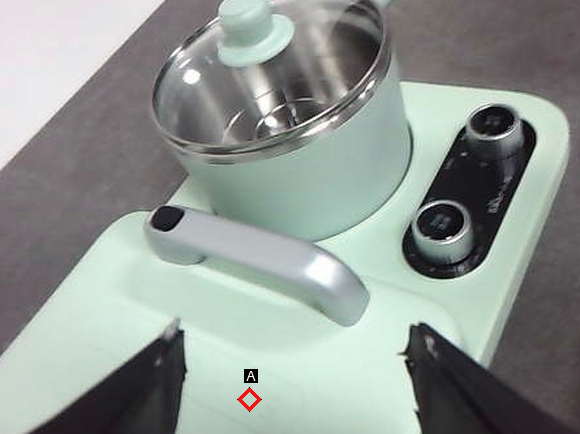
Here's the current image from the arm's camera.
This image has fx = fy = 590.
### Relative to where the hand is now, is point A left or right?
left

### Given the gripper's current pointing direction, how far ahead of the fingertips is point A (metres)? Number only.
0.134

